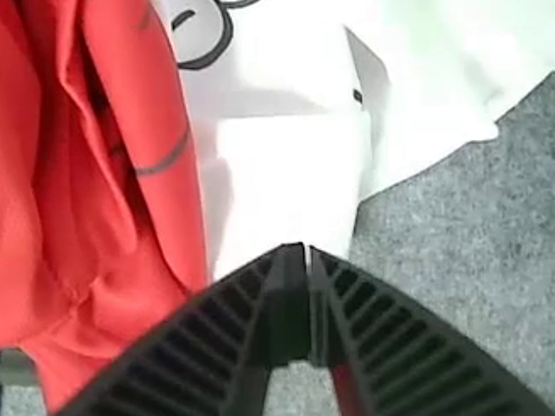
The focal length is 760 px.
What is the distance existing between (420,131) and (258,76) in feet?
0.172

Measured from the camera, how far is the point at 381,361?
0.101 metres

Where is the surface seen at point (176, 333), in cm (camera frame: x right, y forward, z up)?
(-1.4, 10.8, -1.7)

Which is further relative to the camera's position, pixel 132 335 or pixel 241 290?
pixel 132 335

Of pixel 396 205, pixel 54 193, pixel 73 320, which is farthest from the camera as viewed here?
pixel 396 205

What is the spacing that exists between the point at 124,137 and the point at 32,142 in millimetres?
20

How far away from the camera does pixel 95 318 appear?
210 mm

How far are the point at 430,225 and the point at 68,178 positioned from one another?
11.5 cm

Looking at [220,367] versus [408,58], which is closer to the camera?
[220,367]

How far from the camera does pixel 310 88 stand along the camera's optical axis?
0.206m

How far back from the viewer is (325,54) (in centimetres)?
20.4

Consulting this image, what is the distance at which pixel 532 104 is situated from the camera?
231 mm

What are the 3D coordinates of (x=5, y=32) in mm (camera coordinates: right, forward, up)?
(-59, 172, 39)

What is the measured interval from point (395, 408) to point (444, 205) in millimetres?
157

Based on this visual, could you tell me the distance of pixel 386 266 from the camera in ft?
0.821

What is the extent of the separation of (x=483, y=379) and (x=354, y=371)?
16 millimetres

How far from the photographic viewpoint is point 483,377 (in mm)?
96

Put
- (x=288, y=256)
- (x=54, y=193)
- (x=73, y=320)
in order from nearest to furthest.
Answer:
(x=288, y=256), (x=54, y=193), (x=73, y=320)

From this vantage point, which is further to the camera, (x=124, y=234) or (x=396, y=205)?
(x=396, y=205)

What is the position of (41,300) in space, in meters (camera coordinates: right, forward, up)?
(-0.050, 0.173, -0.019)

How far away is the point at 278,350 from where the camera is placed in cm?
12.1

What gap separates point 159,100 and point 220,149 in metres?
0.030

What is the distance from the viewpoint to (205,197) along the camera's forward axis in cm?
21.2
